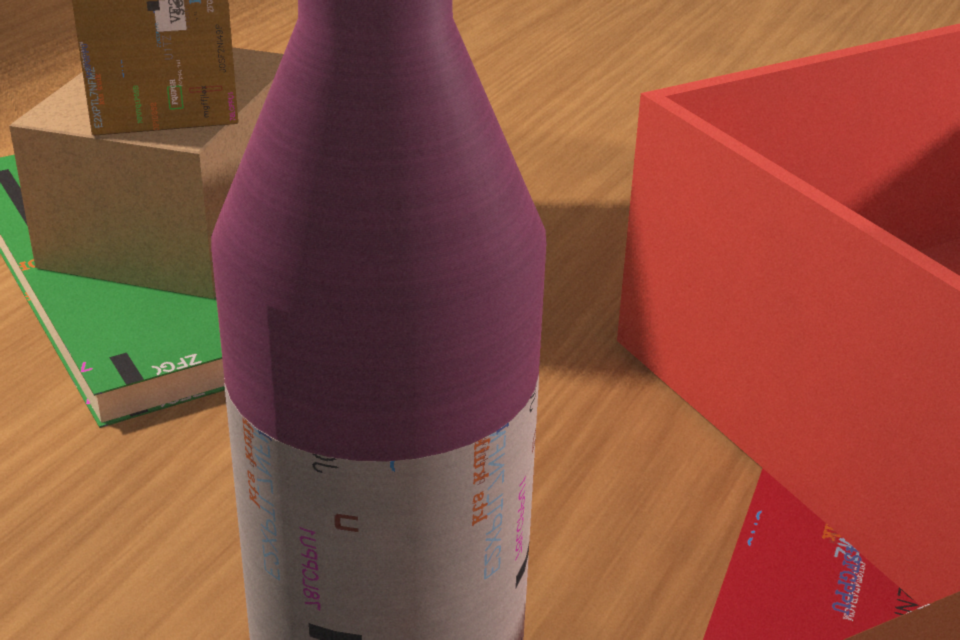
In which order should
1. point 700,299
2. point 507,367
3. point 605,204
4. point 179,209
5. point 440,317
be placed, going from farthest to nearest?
1. point 605,204
2. point 179,209
3. point 700,299
4. point 507,367
5. point 440,317

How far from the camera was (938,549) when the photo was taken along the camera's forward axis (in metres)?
0.449

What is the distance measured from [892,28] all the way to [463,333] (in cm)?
76.3

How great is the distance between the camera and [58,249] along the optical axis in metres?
0.601

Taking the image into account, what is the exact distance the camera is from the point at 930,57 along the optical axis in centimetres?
60.2

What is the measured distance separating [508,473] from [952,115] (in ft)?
1.333

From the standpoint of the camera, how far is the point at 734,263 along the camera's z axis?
0.509 m

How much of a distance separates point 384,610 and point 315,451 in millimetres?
48

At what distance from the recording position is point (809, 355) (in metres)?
0.483

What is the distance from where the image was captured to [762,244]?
0.491m

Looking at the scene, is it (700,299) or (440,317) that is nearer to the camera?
(440,317)

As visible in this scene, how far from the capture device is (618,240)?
0.682 metres

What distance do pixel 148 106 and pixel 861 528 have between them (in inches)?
13.14

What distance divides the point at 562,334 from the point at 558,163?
17.6 cm

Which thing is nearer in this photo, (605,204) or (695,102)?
(695,102)

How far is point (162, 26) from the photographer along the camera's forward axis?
1.788ft

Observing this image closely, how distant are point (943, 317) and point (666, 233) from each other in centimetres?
14.6

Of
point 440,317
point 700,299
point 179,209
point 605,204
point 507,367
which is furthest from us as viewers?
point 605,204

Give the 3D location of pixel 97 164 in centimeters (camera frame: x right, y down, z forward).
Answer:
(-16.4, -6.7, 57.0)

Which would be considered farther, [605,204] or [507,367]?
[605,204]

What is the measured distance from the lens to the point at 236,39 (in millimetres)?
902

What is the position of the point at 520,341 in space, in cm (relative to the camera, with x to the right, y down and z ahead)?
(0.9, 0.5, 29.6)

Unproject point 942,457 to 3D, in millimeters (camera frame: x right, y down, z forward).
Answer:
(152, 45, 437)
